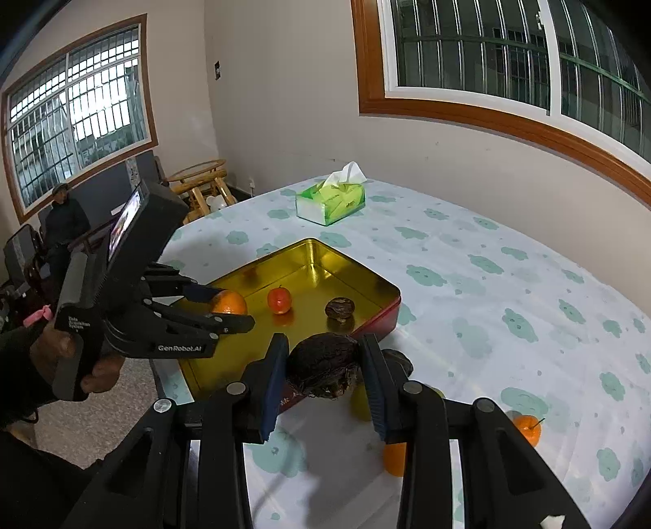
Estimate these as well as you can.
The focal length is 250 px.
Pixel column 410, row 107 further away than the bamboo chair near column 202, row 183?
no
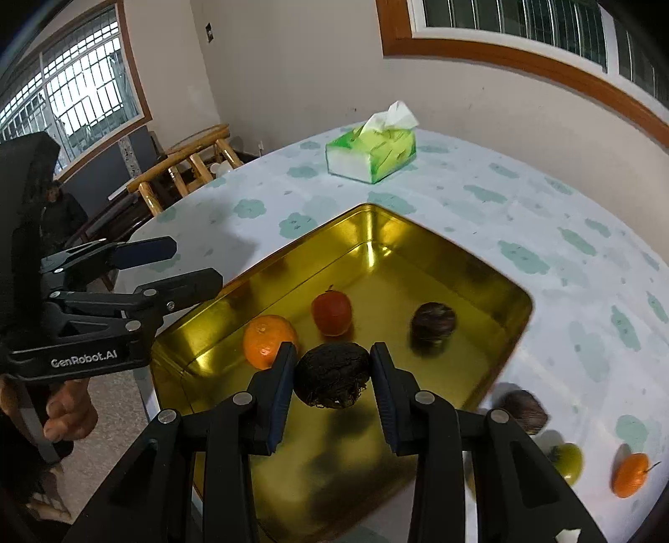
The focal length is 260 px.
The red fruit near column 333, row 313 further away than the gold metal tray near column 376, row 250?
no
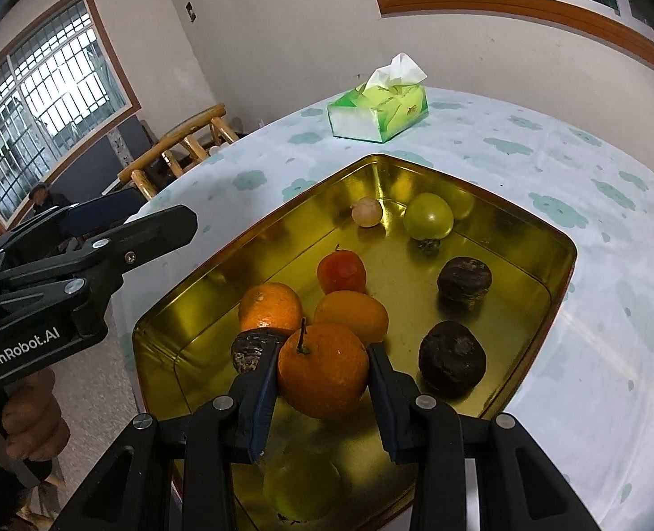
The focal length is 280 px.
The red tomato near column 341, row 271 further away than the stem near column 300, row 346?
yes
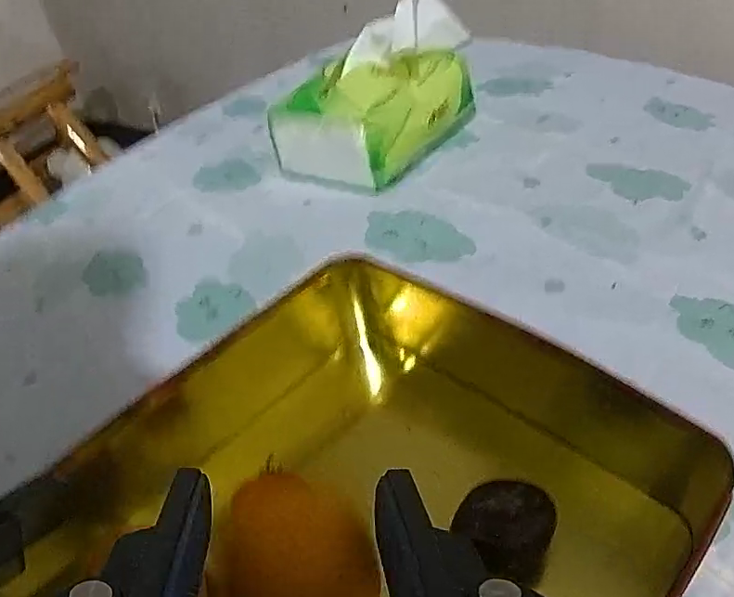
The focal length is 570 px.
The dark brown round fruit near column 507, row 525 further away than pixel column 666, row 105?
no
